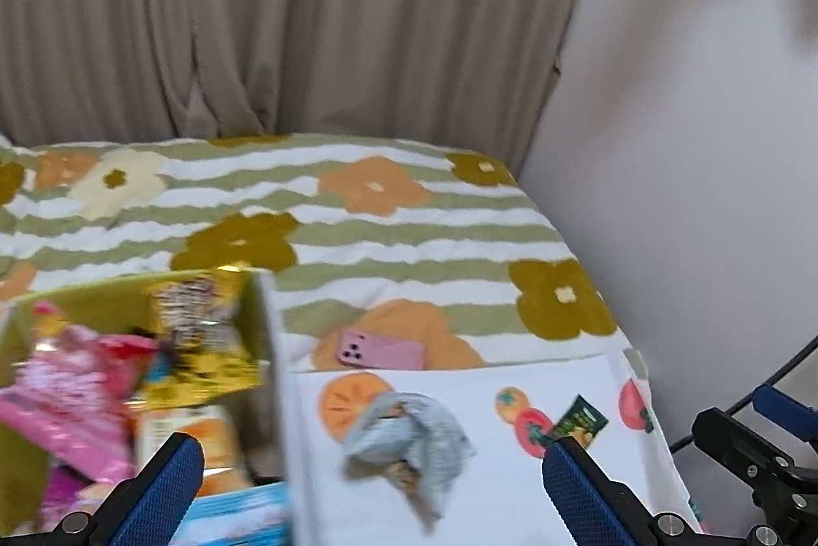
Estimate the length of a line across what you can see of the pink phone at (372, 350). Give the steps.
Actual size: about 15.0 cm
Opposite edges: (339, 344), (423, 361)
Size in the image = sqrt((423 - 339)^2 + (361 - 344)^2) = 86 px
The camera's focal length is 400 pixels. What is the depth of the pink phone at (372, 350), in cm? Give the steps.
Distance = focal length * actual size / size in the image = 400 * 15.0 / 86 = 69.8 cm
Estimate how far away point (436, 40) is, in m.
0.978
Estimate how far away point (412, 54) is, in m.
1.024
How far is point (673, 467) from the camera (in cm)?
35.7
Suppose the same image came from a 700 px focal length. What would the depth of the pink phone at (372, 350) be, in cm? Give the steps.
Distance = focal length * actual size / size in the image = 700 * 15.0 / 86 = 122.1 cm
